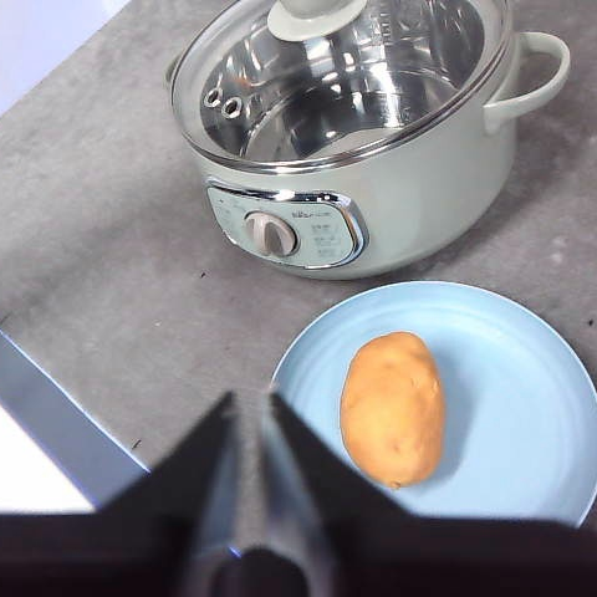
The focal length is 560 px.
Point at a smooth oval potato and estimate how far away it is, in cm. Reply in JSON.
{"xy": [392, 401], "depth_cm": 31.9}
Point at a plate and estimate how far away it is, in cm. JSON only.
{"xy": [524, 447], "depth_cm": 33.7}
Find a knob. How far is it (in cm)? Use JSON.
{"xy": [273, 236], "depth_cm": 38.5}
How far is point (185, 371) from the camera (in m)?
0.454
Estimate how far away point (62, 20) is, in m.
1.393
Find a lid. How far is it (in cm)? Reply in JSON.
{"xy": [264, 102], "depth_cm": 47.2}
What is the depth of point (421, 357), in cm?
33.2
